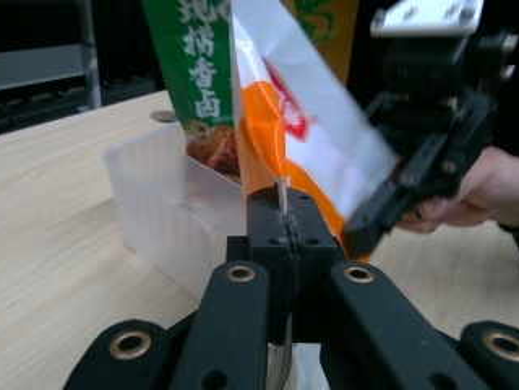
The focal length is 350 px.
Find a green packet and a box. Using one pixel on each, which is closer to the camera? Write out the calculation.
Green packet: at (187, 21), depth ≈ 26.9 cm
Box: at (190, 229), depth ≈ 23.6 cm
Comparison: 23.6 < 26.9
Closer: box
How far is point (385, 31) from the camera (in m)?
0.195
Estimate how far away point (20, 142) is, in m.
0.441
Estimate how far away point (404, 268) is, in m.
0.362
